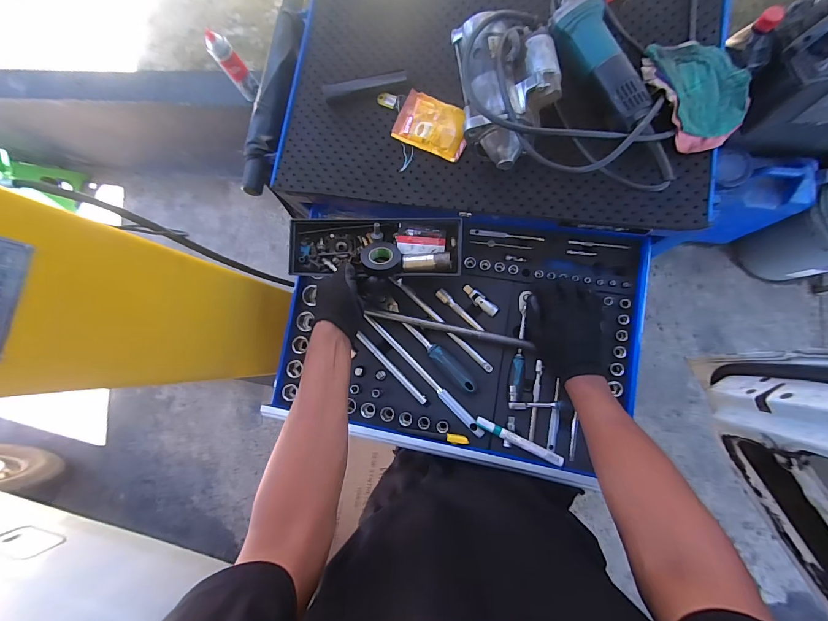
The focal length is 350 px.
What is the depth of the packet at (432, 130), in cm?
56.6
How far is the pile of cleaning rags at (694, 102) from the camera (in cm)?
48.3
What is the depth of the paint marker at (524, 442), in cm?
55.5
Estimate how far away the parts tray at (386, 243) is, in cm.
57.9
